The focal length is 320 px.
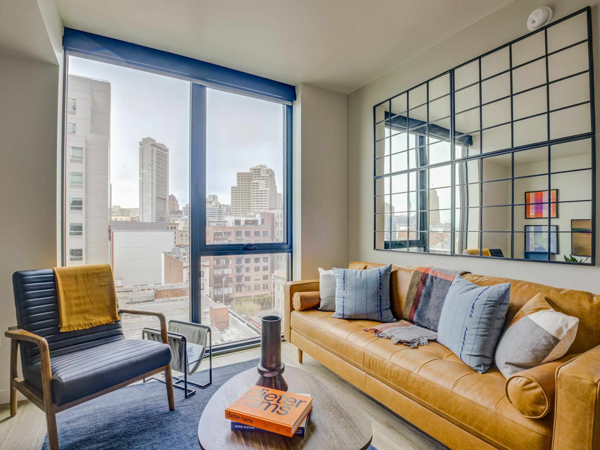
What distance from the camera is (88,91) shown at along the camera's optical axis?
2621 millimetres

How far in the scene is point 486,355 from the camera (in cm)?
164

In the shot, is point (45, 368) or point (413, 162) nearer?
point (45, 368)

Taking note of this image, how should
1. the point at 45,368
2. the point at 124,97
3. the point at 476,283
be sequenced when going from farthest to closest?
the point at 124,97
the point at 476,283
the point at 45,368

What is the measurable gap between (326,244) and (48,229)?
2.43 meters

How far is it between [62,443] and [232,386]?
1.06 metres

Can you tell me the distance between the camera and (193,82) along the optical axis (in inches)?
119

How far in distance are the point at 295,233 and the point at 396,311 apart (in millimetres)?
1340

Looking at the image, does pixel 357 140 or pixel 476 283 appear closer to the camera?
pixel 476 283

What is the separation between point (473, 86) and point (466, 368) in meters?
2.04

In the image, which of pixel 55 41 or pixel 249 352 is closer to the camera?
pixel 55 41

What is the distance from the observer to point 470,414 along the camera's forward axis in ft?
4.52

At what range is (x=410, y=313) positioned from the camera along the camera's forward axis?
244 centimetres

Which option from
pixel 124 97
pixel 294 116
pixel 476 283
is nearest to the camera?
pixel 476 283

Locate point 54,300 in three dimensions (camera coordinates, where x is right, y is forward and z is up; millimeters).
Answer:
(-1566, 2052, -482)

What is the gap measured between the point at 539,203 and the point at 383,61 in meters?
1.85

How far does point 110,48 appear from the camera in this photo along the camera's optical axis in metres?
2.62

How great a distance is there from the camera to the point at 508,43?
2.22 metres

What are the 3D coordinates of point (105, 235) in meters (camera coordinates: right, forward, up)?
(-1.60, 2.64, -0.09)

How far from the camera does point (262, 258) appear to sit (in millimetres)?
3383

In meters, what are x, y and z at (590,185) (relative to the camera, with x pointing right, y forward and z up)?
(1.68, 1.85, 0.23)

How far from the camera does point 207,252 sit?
3053 mm

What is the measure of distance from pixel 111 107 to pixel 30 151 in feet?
2.37
